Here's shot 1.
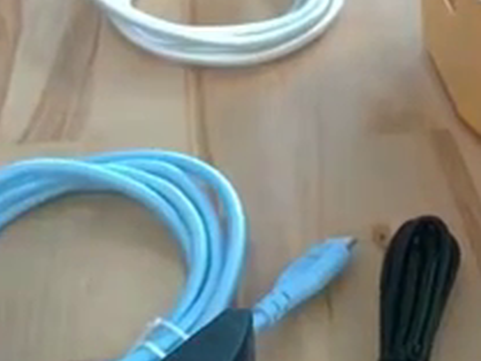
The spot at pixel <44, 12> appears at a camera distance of 46.2 cm.
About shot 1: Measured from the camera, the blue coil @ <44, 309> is 29.6 cm away.
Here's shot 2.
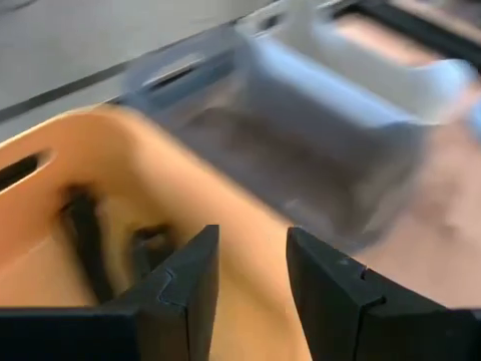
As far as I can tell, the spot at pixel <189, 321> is 6.1 cm from the camera.
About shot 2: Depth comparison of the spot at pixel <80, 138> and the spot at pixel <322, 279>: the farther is the spot at pixel <80, 138>.
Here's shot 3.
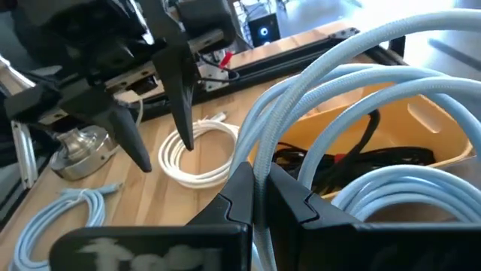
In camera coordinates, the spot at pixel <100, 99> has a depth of 18.4 cm.
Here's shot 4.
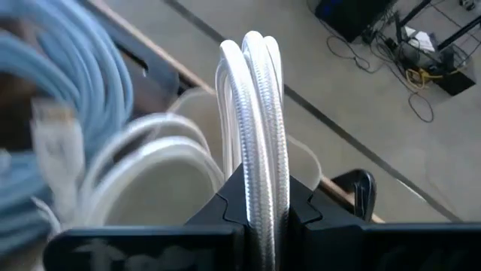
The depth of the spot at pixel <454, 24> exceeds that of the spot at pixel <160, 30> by 175.3 cm.
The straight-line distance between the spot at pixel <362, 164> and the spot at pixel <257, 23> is 136.0 cm.
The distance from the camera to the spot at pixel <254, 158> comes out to 6.9 cm.
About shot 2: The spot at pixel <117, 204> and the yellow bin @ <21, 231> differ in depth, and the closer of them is the yellow bin @ <21, 231>.
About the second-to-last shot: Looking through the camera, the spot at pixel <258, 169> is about 9.4 cm away.
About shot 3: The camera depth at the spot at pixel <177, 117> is 18.5 cm.
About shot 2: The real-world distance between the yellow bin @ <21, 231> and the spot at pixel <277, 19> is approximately 32.6 cm.
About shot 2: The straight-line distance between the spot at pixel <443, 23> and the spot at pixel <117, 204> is 63.0 cm.
